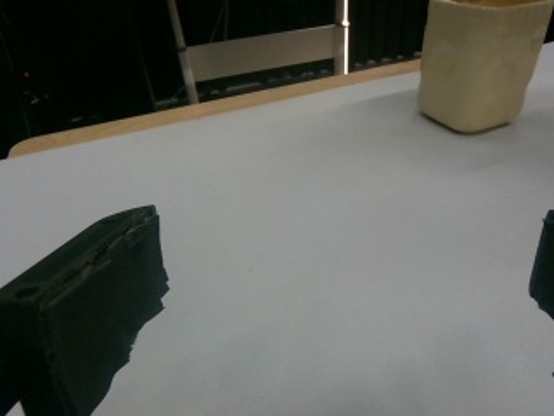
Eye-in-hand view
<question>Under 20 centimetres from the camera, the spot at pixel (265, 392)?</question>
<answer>yep</answer>
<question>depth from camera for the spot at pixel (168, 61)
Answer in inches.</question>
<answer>74.1 inches</answer>
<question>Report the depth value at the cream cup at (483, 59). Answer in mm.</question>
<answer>296 millimetres</answer>
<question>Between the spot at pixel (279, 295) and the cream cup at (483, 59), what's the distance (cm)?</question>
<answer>25.6 centimetres</answer>
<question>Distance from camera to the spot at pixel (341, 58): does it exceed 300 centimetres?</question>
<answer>nope</answer>
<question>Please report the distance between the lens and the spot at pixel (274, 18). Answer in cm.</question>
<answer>191.0 centimetres</answer>
